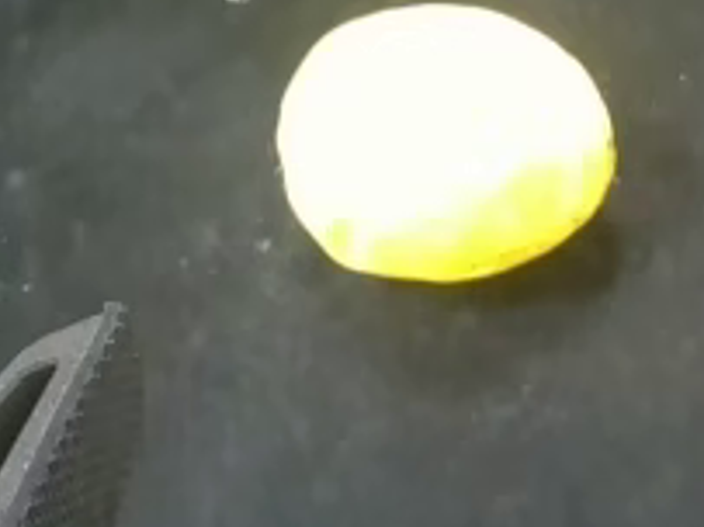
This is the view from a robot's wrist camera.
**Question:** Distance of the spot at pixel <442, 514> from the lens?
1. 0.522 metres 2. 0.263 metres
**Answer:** 2

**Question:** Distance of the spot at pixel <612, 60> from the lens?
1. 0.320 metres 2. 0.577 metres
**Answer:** 1

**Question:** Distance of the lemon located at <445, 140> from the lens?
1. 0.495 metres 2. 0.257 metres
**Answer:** 2

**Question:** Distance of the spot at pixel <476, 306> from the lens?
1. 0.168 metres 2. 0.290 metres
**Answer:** 2

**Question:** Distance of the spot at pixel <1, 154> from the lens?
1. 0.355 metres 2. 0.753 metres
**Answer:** 1

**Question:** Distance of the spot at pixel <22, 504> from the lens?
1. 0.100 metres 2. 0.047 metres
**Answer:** 1

